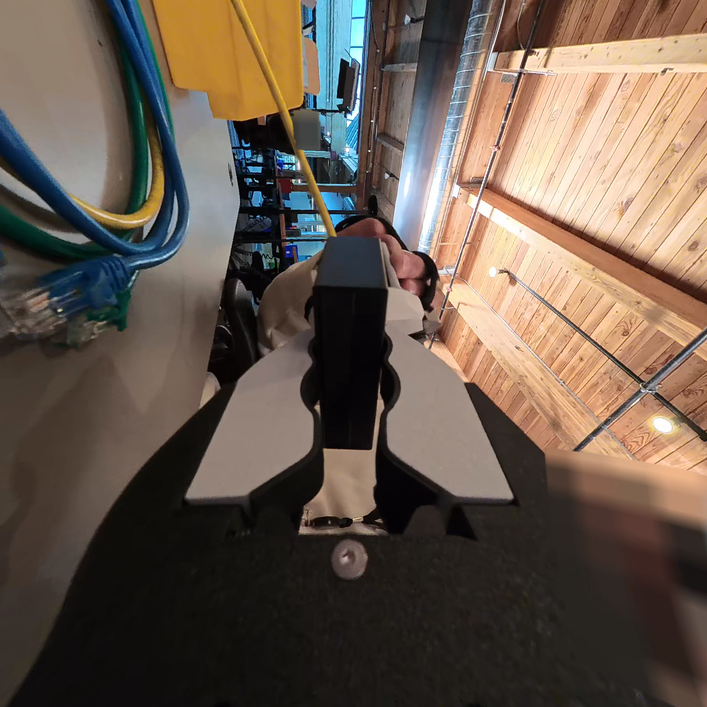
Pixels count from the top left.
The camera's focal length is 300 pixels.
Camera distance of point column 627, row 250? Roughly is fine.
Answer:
The distance from the camera to point column 627, row 250 is 2.4 m.
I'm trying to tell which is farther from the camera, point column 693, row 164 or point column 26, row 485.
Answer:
When point column 693, row 164 and point column 26, row 485 are compared by camera distance, the farther is point column 693, row 164.
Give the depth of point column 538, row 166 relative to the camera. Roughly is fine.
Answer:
The distance from the camera to point column 538, row 166 comes out to 3.2 m.
